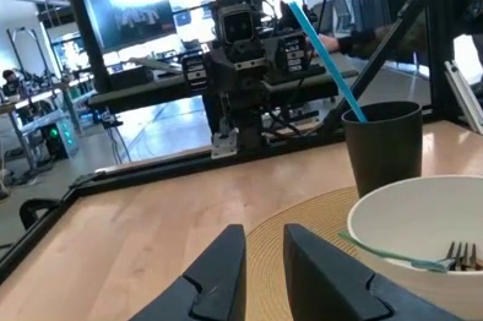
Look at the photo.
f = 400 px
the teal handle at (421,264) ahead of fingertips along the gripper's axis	13 cm.
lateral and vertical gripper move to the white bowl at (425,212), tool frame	Right by 18 cm, down by 11 cm.
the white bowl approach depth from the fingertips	24 cm.
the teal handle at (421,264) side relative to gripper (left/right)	Right.
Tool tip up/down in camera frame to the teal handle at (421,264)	Down.
